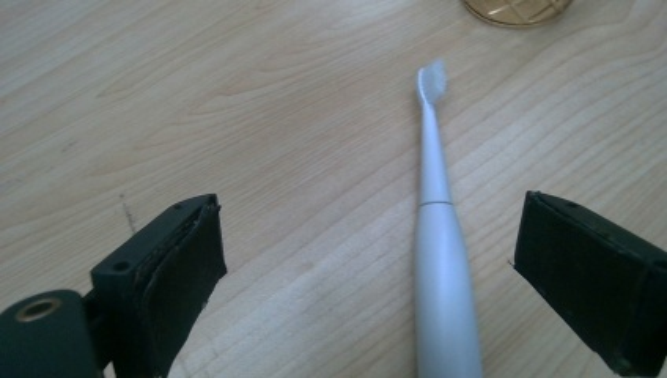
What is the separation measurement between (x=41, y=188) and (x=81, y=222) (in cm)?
4.1

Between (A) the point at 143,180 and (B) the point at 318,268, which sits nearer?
(B) the point at 318,268

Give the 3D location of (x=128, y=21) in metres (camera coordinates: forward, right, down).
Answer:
(0.255, -0.155, -0.126)

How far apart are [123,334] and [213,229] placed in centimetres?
3.2

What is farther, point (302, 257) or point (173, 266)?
point (302, 257)

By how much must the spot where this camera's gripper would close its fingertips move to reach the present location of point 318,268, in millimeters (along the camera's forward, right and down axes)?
(59, -17, 32)

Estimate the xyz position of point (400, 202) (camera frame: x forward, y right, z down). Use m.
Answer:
(0.179, 0.035, 0.007)

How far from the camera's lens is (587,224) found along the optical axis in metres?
0.07

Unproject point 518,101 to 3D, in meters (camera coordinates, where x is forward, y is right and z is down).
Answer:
(0.190, 0.103, -0.049)

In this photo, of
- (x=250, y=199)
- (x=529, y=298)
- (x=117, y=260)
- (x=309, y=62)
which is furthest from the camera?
(x=309, y=62)

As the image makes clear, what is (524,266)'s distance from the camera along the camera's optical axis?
0.302 ft

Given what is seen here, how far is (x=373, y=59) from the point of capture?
0.701 ft

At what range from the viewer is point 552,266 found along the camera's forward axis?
0.08 meters

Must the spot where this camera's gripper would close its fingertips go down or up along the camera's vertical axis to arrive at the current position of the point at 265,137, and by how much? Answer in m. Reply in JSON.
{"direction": "up", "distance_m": 0.038}

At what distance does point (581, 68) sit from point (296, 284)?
19.8 cm

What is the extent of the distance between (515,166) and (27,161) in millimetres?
298

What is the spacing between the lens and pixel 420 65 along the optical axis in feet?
0.68

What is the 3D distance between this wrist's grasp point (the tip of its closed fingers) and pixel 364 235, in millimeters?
64

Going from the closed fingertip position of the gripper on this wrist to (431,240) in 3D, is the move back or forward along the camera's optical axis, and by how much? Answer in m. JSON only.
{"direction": "forward", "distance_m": 0.038}

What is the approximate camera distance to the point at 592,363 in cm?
14.3

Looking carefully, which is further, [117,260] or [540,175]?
[540,175]

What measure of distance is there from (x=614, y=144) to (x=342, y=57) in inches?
6.22

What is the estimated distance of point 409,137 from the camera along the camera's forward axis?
0.19 m

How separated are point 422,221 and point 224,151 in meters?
0.12

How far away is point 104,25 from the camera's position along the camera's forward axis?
25.6 cm

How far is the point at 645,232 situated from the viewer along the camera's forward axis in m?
0.16

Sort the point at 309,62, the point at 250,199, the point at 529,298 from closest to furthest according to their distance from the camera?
the point at 529,298 < the point at 250,199 < the point at 309,62
